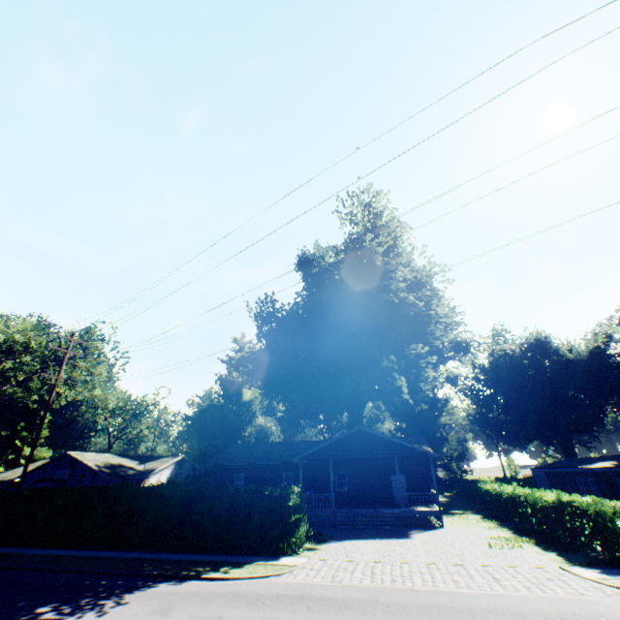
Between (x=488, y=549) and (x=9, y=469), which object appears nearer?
(x=488, y=549)

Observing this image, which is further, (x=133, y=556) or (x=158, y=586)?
(x=133, y=556)

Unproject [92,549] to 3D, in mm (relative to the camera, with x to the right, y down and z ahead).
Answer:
(-11455, 12629, 16328)

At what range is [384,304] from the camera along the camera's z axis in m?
29.7

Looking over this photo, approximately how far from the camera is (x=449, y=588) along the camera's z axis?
400 inches

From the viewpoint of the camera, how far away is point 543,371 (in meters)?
45.0

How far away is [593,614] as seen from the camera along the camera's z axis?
322 inches

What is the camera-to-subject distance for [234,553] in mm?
15367

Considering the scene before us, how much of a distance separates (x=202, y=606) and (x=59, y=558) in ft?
35.1

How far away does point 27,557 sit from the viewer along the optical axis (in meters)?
15.0

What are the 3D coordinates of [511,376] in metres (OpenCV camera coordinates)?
(30.77, 10.11, 47.22)

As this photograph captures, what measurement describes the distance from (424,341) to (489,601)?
96.7 ft

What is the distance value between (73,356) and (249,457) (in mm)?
39166

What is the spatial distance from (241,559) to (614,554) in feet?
49.7

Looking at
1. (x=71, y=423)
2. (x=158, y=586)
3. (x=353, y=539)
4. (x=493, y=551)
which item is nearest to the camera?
(x=158, y=586)

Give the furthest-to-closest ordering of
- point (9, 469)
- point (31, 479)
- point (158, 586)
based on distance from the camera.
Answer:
point (9, 469)
point (31, 479)
point (158, 586)

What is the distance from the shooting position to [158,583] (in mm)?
11367

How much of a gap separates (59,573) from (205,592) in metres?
7.51

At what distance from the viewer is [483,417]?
165 ft

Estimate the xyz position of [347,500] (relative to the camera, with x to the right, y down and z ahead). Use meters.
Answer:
(3.29, 16.77, 27.31)

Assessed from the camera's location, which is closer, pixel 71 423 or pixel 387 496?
pixel 387 496

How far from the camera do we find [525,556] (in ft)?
45.2

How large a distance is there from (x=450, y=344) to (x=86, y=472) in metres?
46.3
